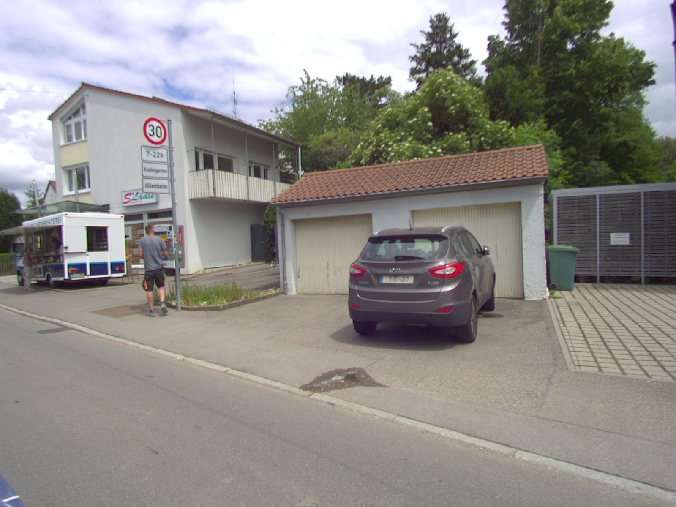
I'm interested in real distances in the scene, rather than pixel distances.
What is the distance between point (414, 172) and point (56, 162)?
22.0 m

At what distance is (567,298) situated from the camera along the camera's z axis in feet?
30.4

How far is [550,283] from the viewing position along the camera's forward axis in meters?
9.09

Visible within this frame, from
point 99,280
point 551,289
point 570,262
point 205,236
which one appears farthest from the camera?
point 205,236

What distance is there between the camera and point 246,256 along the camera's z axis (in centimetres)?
2326

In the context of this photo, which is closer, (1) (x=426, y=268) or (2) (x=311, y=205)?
(1) (x=426, y=268)

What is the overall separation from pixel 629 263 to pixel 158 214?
65.7 feet

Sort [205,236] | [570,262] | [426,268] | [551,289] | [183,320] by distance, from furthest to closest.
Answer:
[205,236], [570,262], [551,289], [183,320], [426,268]

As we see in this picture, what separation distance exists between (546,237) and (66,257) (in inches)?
599

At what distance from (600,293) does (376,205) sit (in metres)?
5.45

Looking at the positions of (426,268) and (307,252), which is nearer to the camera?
(426,268)

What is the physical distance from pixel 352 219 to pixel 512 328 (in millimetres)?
5158

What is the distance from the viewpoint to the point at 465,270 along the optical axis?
19.0 ft

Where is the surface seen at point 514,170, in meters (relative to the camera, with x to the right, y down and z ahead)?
(3.82, -1.77, 9.46)

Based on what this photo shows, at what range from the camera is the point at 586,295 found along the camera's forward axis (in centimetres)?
974

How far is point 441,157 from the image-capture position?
11789mm

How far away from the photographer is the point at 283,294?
11.6m

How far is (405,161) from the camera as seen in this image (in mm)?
13774

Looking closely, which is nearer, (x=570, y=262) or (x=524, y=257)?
(x=524, y=257)

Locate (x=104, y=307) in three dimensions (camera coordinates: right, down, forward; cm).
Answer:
(-613, 139, 1066)

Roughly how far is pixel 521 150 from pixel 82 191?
72.8ft

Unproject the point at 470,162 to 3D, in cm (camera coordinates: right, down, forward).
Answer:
(332, -223, 1087)

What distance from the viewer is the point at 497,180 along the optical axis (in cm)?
904
